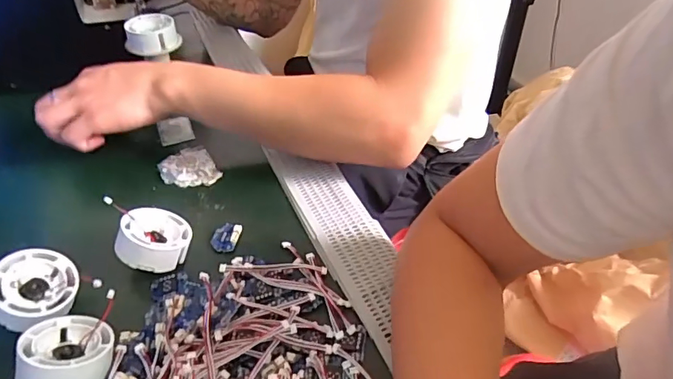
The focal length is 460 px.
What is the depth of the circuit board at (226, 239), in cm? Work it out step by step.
Endpoints: (211, 237), (240, 236)
Real size ≈ 2.5 cm
Apparent size = sqrt((240 - 211)^2 + (237 - 236)^2) = 29 px
Depth = focal length * real size / apparent size = 460 * 2.5 / 29 = 39.7 cm
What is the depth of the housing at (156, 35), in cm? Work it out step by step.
Endpoints: (125, 36), (181, 36)
Real size ≈ 6.4 cm
Apparent size = 181 - 125 = 56 px
Depth = focal length * real size / apparent size = 460 * 6.4 / 56 = 52.6 cm
